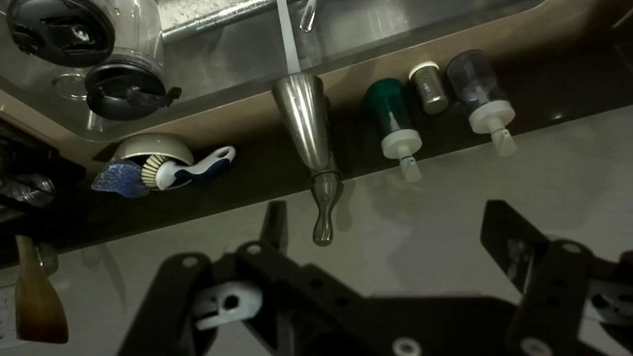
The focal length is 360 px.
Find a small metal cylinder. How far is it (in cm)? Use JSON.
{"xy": [430, 87], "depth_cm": 54.8}
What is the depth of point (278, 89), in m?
0.344
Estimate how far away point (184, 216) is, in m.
0.670
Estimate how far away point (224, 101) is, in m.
0.571
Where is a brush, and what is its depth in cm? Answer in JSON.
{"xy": [171, 176], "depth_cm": 61.0}
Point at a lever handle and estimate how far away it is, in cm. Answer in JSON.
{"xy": [324, 212], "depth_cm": 48.2}
